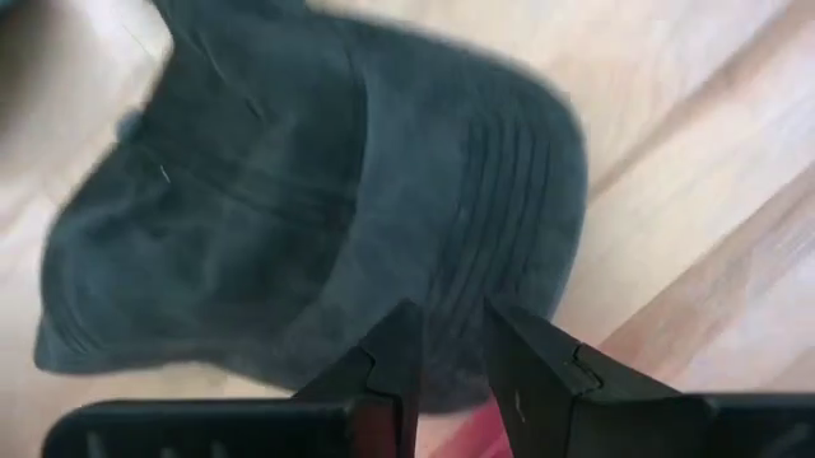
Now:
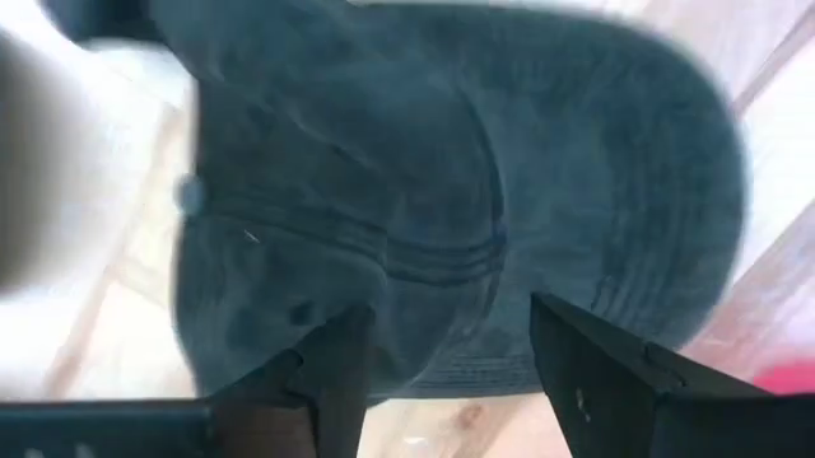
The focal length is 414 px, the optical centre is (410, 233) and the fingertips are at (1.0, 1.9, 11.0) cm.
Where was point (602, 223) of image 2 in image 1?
[445, 214]
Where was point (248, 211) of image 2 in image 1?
[170, 151]
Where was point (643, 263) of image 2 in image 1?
[476, 263]
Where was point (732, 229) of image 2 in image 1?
[566, 252]
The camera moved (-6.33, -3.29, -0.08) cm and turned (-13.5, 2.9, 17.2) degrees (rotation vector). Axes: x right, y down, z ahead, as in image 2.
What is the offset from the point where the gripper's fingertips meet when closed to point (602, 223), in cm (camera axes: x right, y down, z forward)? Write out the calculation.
Same point in image 1: (445, 214)
Lens distortion: small
Corrected for the turn = (445, 214) rotated by (13.5, -2.9, -17.2) degrees = (403, 108)
Shift in x = 403 - 602 = -199 px
Pixels from centre = 403 - 410 = -7 px
Depth = (focal length * move right - pixels from centre * move ahead) / shift = (414 * (-6.33) - (-7) * (-0.08)) / (-199) = (-2620.62 - 0.56) / (-199) = -2621.18 / (-199) = 13.2 cm
Right of the camera = (x - centre x) * depth / focal length = (602 - 410) * 13.2 / 414 = 6.1 cm
Down from the camera = (y - centre y) * depth / focal length = (223 - 233) * 13.2 / 414 = -0.3 cm
Offset = (right, down, depth) - fingertips = (6.1, -0.3, 13.2) - (1.0, 1.9, 11.0) = (5.1, -2.2, 2.2) cm
Between the fingers? no
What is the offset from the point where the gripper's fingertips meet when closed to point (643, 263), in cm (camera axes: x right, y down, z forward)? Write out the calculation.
Same point in image 1: (476, 263)
Lens distortion: small
Corrected for the turn = (476, 263) rotated by (13.5, -2.9, -17.2) degrees = (447, 148)
Shift in x = 447 - 643 = -196 px
Pixels from centre = 447 - 410 = 37 px
Depth = (focal length * move right - pixels from centre * move ahead) / shift = (414 * (-6.33) - 37 * (-0.08)) / (-196) = (-2620.62 - (-2.96)) / (-196) = -2617.66 / (-196) = 13.4 cm
Right of the camera = (x - centre x) * depth / focal length = (643 - 410) * 13.4 / 414 = 7.5 cm
Down from the camera = (y - centre y) * depth / focal length = (263 - 233) * 13.4 / 414 = 1.0 cm
Offset = (right, down, depth) - fingertips = (7.5, 1.0, 13.4) - (1.0, 1.9, 11.0) = (6.5, -0.9, 2.4) cm
Between the fingers? no
